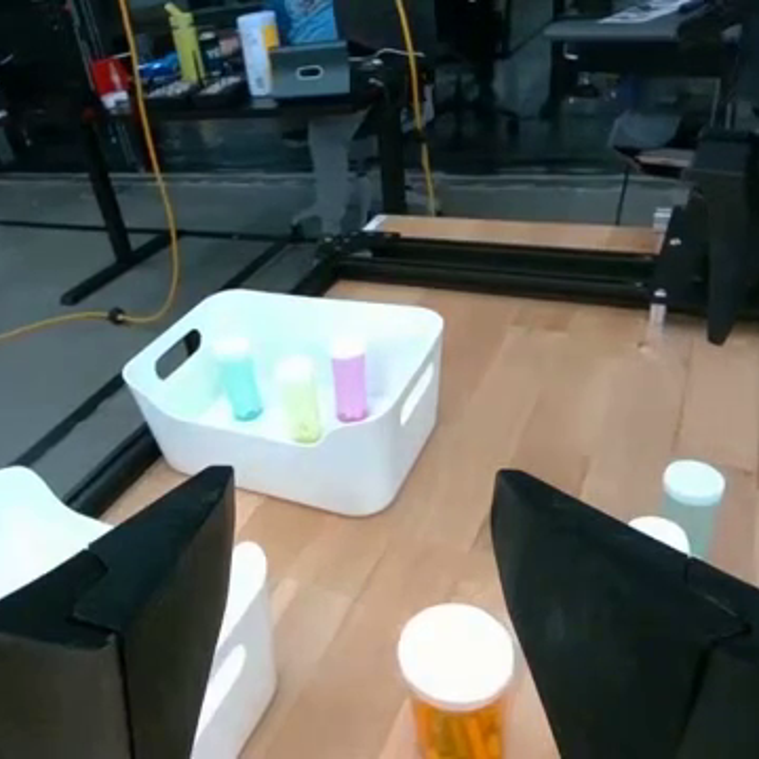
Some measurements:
Q: Horizontal direction for moving the white plastic bin near column 338, row 475 to the white cap near column 456, row 646? (left/right)
A: right
Q: Is the small bottle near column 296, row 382 positioned on the right of my jaws? Return a boolean.
A: false
Q: The white cap near column 456, row 646 stays put; to reach it, must the small bottle move farther from the camera or closer to it?
A: closer
Q: To get the white plastic bin near column 338, row 475 to the white cap near column 456, row 646, which way does it have to go in the frame: down or up?
A: down
Q: Judging by the image, which way, down or up, should the white cap near column 456, row 646 go to reach the small bottle?
A: up
Q: Taking the white plastic bin near column 338, row 475 as the reference, is the white cap near column 456, row 646 farther or closer from the camera's point of view?
A: closer
